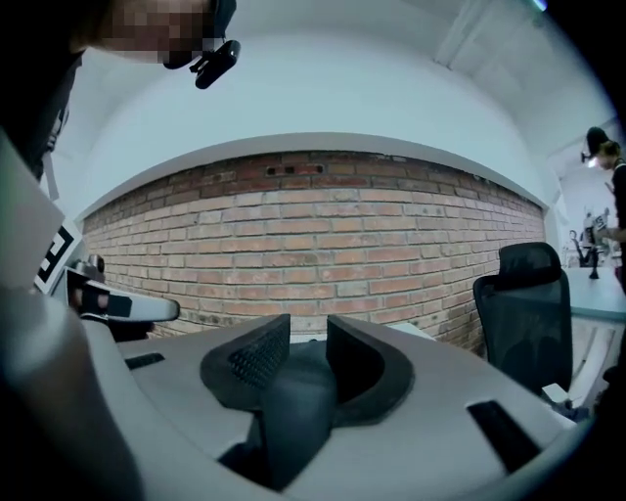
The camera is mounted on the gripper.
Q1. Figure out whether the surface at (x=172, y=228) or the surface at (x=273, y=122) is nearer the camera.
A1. The surface at (x=273, y=122).

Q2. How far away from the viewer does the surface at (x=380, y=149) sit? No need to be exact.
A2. 49 cm.

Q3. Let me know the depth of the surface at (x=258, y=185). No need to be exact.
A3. 55 cm.

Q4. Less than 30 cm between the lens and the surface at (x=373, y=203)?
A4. No.

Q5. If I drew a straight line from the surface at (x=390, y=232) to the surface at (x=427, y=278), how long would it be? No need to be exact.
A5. 26 cm.

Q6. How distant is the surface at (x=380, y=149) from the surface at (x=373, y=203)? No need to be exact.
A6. 22 cm.

